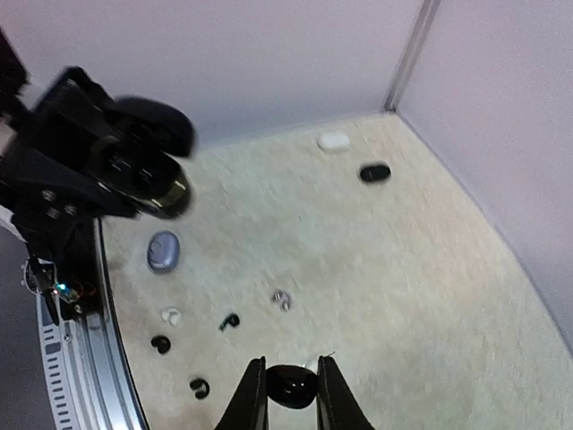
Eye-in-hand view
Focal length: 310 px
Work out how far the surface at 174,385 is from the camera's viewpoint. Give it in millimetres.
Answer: Somewhere near 327 mm.
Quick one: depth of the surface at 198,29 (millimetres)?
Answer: 428 mm or so.
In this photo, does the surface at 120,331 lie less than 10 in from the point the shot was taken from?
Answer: no
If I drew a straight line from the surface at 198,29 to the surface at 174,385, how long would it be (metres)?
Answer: Roughly 0.532 m in a straight line.
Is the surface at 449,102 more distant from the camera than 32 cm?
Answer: yes
